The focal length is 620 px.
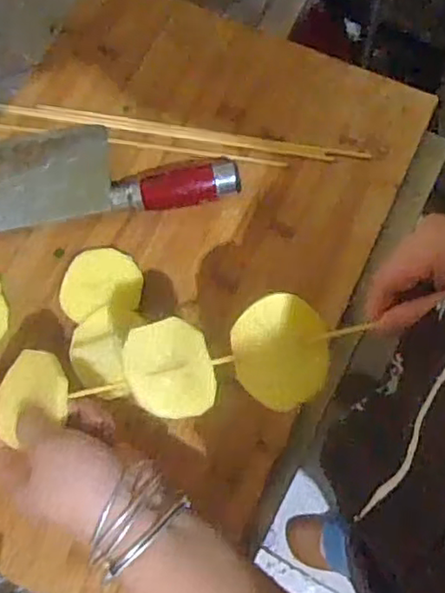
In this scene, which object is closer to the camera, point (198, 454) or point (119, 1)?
point (198, 454)

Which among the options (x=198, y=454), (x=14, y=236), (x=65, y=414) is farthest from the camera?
(x=14, y=236)

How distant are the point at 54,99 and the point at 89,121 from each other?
0.044 m

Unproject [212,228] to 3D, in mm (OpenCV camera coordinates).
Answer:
(-8, -58, 526)

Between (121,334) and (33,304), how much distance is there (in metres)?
0.083

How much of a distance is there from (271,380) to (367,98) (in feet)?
1.018

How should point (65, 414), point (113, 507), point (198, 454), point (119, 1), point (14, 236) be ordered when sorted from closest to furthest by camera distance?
point (113, 507) < point (65, 414) < point (198, 454) < point (14, 236) < point (119, 1)

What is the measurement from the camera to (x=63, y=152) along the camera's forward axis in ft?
1.817

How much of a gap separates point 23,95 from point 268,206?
260 millimetres

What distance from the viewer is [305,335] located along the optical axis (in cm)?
38.4

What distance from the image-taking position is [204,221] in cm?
52.8

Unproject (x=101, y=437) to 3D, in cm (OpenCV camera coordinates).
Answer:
(-7.7, 9.0, 41.1)

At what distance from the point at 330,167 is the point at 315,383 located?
0.770 ft

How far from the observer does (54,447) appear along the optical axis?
38.4 centimetres

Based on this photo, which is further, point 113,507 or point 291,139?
point 291,139

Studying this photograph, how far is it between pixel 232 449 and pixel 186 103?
0.308m

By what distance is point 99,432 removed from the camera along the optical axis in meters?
0.413

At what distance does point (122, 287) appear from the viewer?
510mm

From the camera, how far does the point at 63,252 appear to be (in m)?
0.534

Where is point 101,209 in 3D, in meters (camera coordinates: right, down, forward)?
(-0.103, -0.075, 0.533)

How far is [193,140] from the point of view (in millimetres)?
557

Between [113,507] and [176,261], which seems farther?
[176,261]

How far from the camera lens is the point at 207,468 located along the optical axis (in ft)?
1.564
